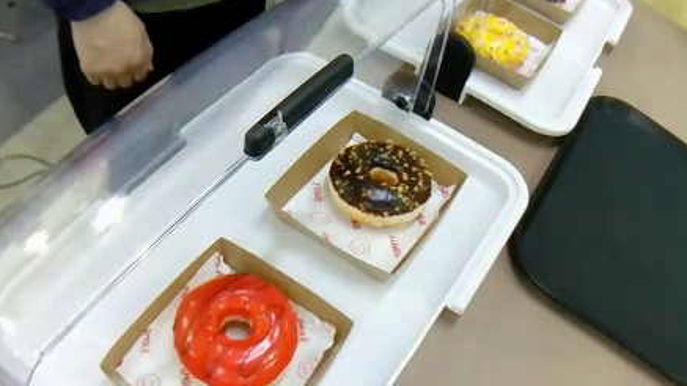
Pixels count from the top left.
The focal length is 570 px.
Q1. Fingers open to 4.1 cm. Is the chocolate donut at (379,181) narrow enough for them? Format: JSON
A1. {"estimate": false}

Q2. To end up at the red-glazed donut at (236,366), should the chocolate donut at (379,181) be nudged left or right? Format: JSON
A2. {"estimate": "left"}

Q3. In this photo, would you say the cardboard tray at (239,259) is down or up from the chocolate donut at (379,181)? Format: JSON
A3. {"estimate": "down"}

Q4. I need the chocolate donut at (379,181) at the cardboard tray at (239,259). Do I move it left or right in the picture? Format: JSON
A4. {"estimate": "left"}

